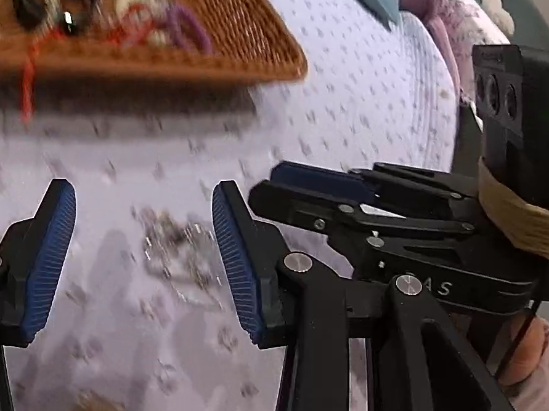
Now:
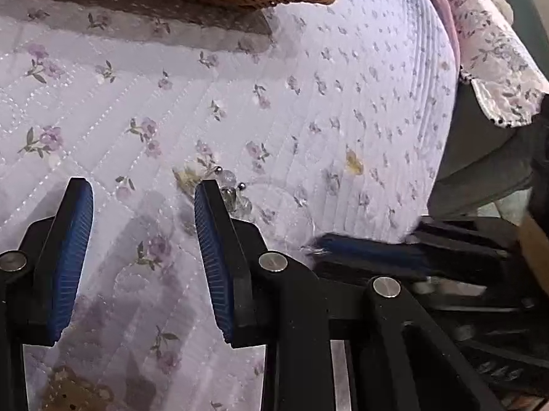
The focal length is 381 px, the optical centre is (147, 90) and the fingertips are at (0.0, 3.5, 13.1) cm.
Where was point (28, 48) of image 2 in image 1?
[47, 161]
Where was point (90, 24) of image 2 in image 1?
[94, 132]
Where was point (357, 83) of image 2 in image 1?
[345, 137]
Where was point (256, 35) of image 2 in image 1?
[240, 115]
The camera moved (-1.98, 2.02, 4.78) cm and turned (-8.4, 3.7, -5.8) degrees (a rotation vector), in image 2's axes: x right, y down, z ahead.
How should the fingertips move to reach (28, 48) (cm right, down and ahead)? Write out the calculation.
In image 1: (47, 161)
Lens distortion: too large to triangulate
Estimated depth ≈ 15.0 cm
Right of the camera ≈ -4.9 cm
Down from the camera ≈ -1.7 cm
Offset = (right, down, depth) − fingertips = (-4.9, -1.7, 15.0) − (0.0, 3.5, 13.1) = (-4.9, -5.2, 1.9) cm
Between the fingers? no
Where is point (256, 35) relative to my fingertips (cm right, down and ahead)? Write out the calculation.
In image 1: (240, 115)
Lens distortion: small
Corrected for the turn = (240, 115) rotated by (8.4, -3.7, 5.8) degrees = (214, 67)
Parallax in x = 214 − 256 = -42 px
Pixels from centre = 214 − 147 = 67 px
Depth = (focal length × move right − pixels from centre × move ahead) / parallax = (381 × (-1.98) − 67 × 4.78) / (-42) = (-754.38 − 320.26) / (-42) = -1074.64 / (-42) = 25.6 cm
Right of the camera ≈ 7.6 cm
Down from the camera ≈ -3.8 cm
Offset = (right, down, depth) − fingertips = (7.6, -3.8, 25.6) − (0.0, 3.5, 13.1) = (7.6, -7.3, 12.5) cm
Between the fingers? no
